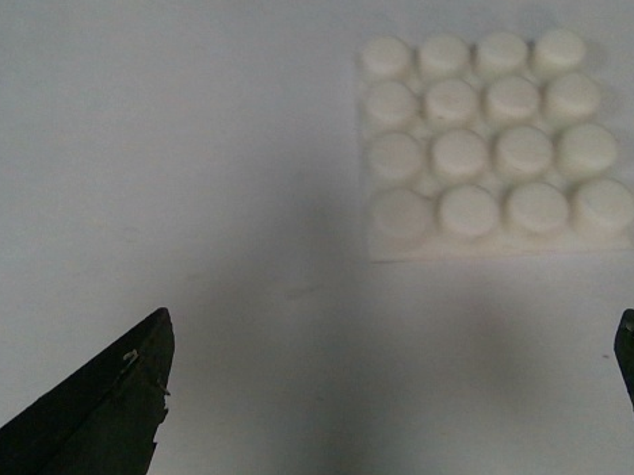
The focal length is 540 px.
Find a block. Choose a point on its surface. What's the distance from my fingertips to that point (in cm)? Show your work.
Where the fingertips would meet: pixel (382, 322), depth: about 10.0 cm
Block: pixel (489, 160), depth: about 27.3 cm
Forward = object depth - fingertip depth = 27.3 - 10.0 = 17.3 cm
Right of the fingertips: about 6.7 cm
Down from the fingertips: about -4.3 cm
Distance = sqrt(forward^2 + right^2 + down^2) = sqrt(17.3^2 + 6.7^2 + (-4.3)^2) = 19.0 cm
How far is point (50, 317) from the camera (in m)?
0.24
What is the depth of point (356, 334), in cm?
23.9
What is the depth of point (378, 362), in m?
0.23
